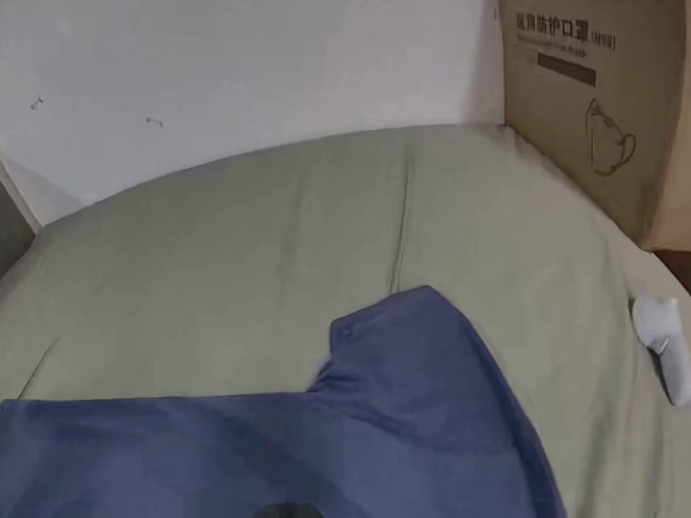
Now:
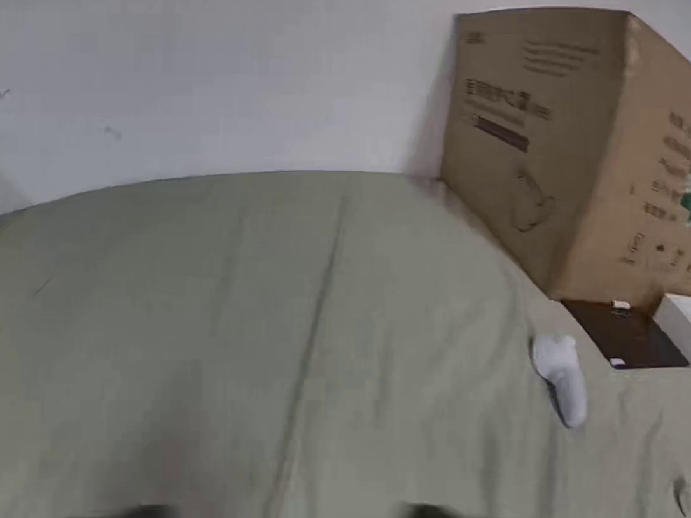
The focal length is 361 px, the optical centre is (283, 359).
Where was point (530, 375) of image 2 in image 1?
[633, 346]
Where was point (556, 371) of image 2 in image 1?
[659, 339]
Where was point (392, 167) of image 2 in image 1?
[452, 117]
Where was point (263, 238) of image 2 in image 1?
[325, 209]
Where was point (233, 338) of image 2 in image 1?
[301, 323]
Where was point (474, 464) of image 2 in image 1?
[578, 458]
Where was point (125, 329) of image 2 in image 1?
[185, 324]
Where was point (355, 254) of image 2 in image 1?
[428, 216]
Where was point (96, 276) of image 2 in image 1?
[154, 270]
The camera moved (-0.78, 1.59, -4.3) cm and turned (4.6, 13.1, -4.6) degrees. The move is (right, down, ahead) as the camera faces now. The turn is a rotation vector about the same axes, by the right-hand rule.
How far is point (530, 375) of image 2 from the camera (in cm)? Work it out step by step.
In image 1: (633, 346)
Lens distortion: too large to triangulate
Estimated depth ≈ 37.9 cm
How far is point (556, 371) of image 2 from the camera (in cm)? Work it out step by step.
In image 1: (659, 339)
Lens distortion: too large to triangulate
Estimated depth ≈ 36.4 cm
